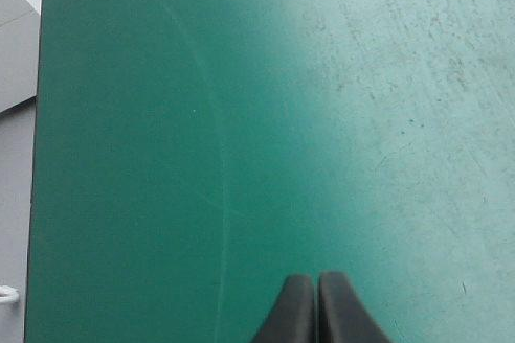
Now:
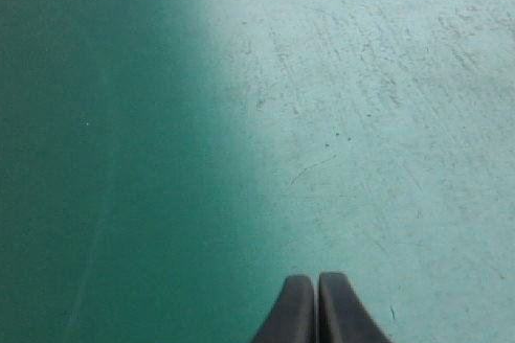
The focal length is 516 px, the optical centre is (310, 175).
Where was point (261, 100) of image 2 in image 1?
[340, 85]
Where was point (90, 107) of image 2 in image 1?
[192, 92]
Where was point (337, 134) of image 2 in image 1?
[411, 120]
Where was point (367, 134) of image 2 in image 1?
[438, 121]
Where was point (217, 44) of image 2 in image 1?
[292, 19]
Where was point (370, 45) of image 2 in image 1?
[437, 18]
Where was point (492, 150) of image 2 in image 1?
out of view
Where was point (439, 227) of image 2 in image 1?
[501, 213]
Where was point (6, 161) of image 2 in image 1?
[136, 148]
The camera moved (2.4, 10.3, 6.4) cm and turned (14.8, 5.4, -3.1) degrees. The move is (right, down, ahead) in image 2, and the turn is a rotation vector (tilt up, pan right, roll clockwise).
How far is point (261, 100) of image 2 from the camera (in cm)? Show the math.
In image 1: (340, 85)
Lens distortion: small
Without the rotation = (340, 85) rotated by (-14.8, -5.4, 3.1) degrees = (292, 220)
Shift in y = 220 - 100 = 120 px
Pixels from centre = 220 - 175 = 45 px
Depth = (focal length · move down - pixels from centre · move ahead) / shift = (516 · 10.3 - 45 · 6.4) / 120 = (5314.8 - 288) / 120 = 5026.8 / 120 = 41.9 cm
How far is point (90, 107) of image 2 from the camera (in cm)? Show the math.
In image 1: (192, 92)
Lens distortion: small
Without the rotation = (192, 92) rotated by (-14.8, -5.4, 3.1) degrees = (142, 218)
Shift in y = 218 - 107 = 111 px
Pixels from centre = 218 - 175 = 43 px
Depth = (focal length · move down - pixels from centre · move ahead) / shift = (516 · 10.3 - 43 · 6.4) / 111 = (5314.8 - 275.2) / 111 = 5039.6 / 111 = 45.4 cm
